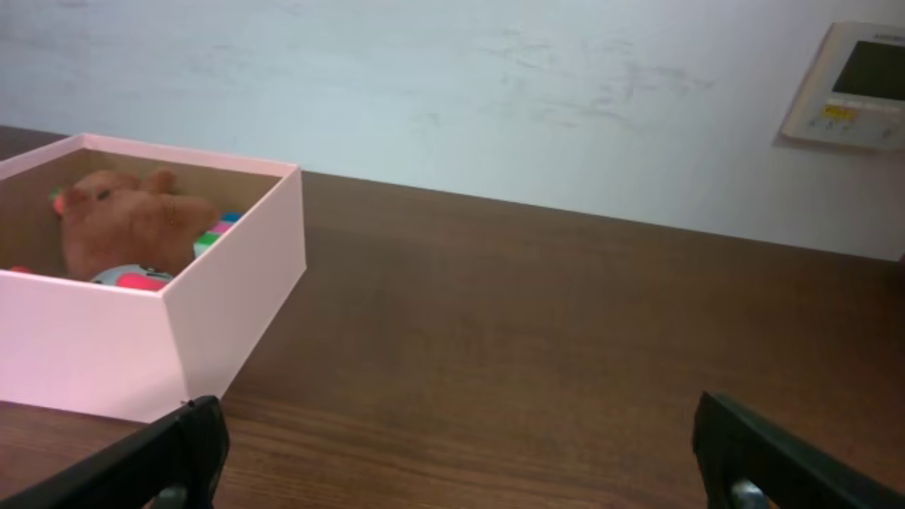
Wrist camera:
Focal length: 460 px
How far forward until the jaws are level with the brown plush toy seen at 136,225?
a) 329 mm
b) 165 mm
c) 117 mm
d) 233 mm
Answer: d
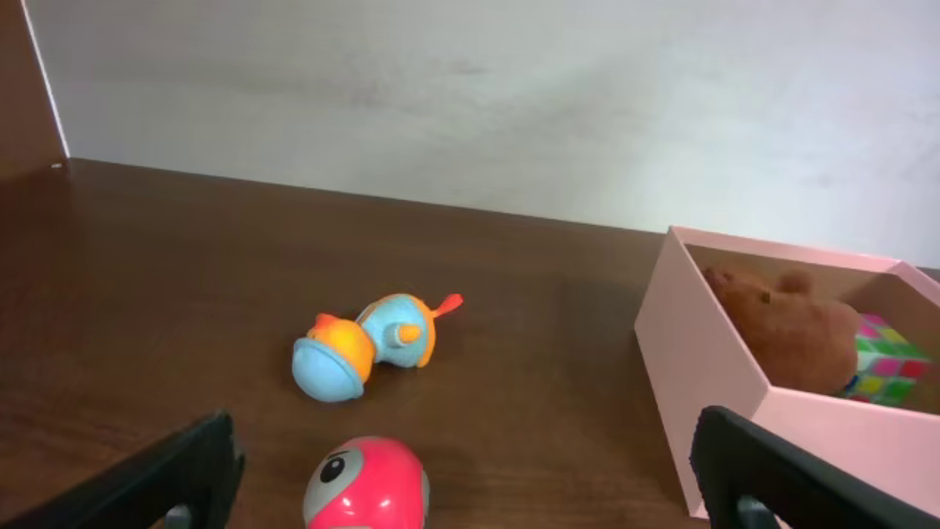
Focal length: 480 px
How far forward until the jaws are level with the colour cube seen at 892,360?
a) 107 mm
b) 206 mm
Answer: b
